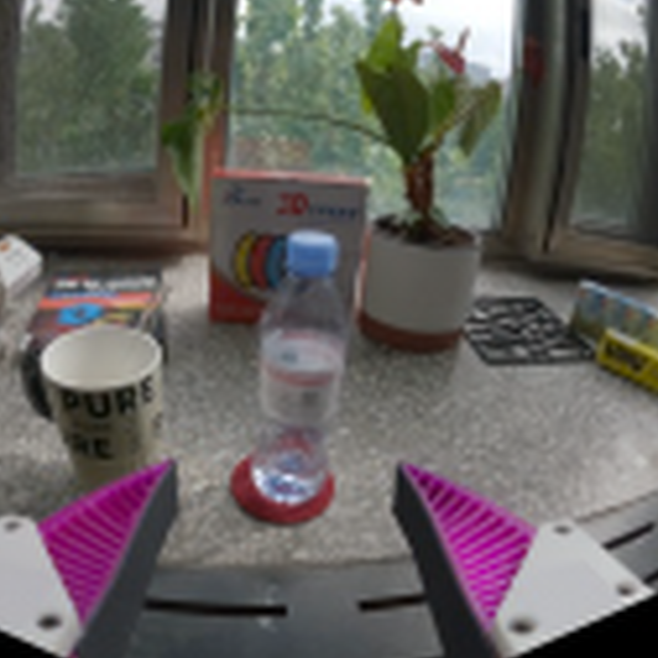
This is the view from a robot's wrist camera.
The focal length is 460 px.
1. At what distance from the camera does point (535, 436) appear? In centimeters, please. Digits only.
47.7
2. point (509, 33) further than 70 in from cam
no
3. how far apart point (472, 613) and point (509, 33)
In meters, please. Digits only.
1.114
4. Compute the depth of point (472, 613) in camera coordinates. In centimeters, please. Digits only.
7.4
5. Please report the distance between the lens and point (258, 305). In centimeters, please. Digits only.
63.9
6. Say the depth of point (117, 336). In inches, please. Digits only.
13.2
